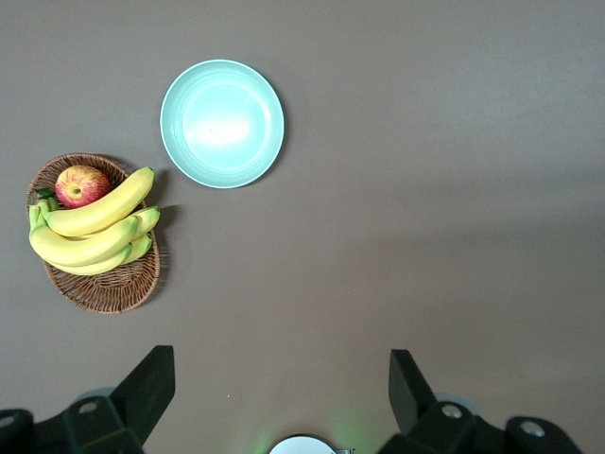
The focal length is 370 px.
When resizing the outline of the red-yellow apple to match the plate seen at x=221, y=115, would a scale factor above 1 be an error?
no
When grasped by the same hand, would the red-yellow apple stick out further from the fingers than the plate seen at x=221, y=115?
no
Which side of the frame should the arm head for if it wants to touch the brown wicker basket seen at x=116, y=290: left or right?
left
